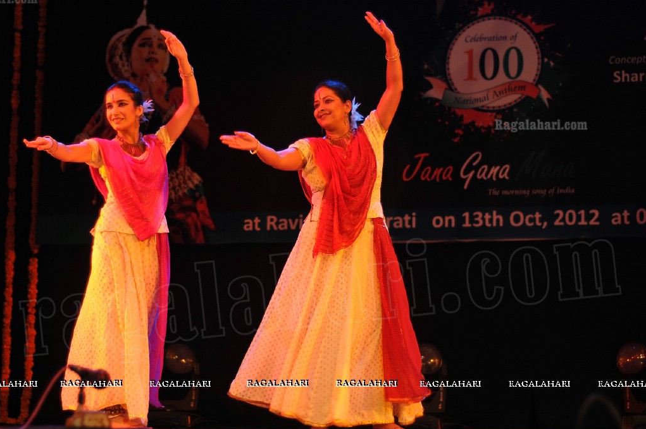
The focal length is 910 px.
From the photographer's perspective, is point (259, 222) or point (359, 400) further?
point (259, 222)

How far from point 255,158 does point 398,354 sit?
75.3 inches

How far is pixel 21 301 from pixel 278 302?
2.31 meters

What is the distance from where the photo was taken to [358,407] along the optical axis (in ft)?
12.7

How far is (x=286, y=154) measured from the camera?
13.0 feet

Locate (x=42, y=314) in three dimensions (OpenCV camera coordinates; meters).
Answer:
(-1.74, 0.62, 5.66)

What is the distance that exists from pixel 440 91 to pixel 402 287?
161 centimetres

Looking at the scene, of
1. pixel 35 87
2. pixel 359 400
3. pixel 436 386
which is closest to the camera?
pixel 359 400

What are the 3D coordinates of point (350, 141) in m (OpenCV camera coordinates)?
(0.13, -0.33, 4.15)

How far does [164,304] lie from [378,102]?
1863mm

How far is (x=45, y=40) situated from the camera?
5626 mm

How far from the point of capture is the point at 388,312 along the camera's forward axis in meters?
3.98

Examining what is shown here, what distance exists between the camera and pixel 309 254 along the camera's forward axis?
4069 mm

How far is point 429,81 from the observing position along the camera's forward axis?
524 cm

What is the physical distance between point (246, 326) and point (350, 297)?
172cm

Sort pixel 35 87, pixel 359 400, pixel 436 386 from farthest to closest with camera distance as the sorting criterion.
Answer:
1. pixel 35 87
2. pixel 436 386
3. pixel 359 400

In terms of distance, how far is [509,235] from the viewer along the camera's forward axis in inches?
200

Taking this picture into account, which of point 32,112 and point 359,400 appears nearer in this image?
point 359,400

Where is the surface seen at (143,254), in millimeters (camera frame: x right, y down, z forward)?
(-816, 184, 4154)

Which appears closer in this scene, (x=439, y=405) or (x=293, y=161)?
(x=293, y=161)

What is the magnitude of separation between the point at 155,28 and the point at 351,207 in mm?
2185

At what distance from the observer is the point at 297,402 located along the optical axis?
3.88m

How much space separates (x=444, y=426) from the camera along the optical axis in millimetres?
5097
